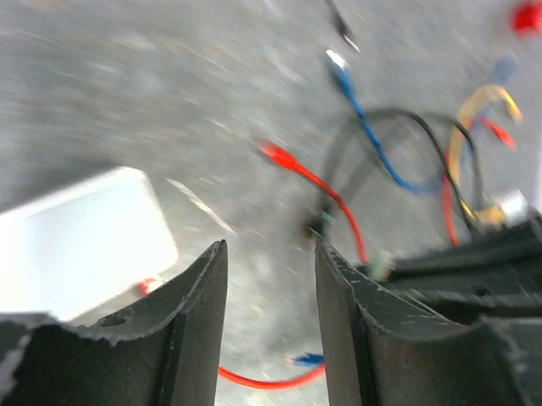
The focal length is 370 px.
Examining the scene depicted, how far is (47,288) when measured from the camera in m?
0.207

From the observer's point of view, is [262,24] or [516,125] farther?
[516,125]

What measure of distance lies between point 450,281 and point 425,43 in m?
0.322

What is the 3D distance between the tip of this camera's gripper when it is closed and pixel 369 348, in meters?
0.090

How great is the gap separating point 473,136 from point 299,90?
1.121 ft

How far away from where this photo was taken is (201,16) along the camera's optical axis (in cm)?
26.7

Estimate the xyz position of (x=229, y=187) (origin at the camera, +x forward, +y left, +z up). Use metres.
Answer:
(0.297, 0.033, 0.013)

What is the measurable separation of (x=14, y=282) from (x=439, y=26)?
1.648 feet

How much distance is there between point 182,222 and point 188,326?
208 millimetres

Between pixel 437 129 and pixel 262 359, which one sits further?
pixel 437 129

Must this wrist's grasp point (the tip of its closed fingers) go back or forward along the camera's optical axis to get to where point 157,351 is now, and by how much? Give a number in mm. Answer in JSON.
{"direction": "back", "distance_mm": 94}

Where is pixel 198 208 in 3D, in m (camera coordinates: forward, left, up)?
(0.283, 0.055, -0.004)

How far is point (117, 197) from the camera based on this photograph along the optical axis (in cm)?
22.4

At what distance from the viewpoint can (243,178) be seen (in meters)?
0.304

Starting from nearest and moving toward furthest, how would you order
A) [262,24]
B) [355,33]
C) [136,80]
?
[136,80] → [262,24] → [355,33]

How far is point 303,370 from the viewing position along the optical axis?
1.222ft

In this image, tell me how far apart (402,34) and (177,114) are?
0.288 m

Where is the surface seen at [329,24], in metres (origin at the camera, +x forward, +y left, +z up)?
(0.340, -0.054, 0.167)

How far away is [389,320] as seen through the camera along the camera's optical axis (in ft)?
0.238

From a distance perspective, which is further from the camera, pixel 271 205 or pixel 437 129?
pixel 437 129

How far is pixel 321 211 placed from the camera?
1.187 feet

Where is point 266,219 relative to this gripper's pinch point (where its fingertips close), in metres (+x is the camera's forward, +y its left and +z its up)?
(0.173, 0.004, 0.004)

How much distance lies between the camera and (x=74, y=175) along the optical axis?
0.230m

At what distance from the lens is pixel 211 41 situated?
10.77 inches

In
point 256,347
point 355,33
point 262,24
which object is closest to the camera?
point 262,24

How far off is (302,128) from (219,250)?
0.228m

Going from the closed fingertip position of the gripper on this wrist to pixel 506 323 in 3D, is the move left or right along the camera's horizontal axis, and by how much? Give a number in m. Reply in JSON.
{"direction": "right", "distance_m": 0.021}
